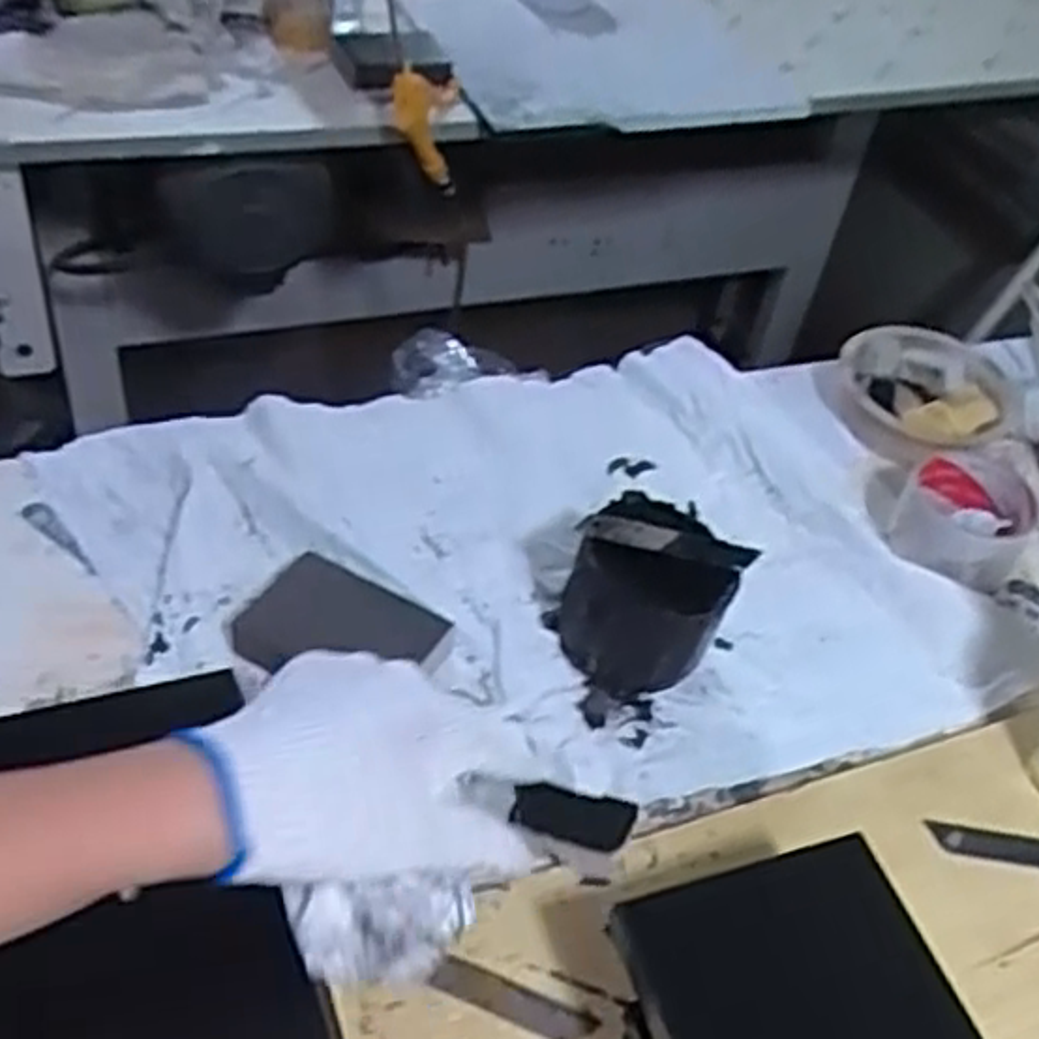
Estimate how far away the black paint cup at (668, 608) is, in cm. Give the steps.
Opposite edges: (690, 509), (592, 688)
Actual size ~ 11.4 cm
Size in pixels = sqrt((690 - 592)**2 + (688 - 509)**2) = 204 px
Focal length ~ 1170 px
Depth = focal length * actual size / size in pixels = 1170 * 11.4 / 204 = 65.4 cm
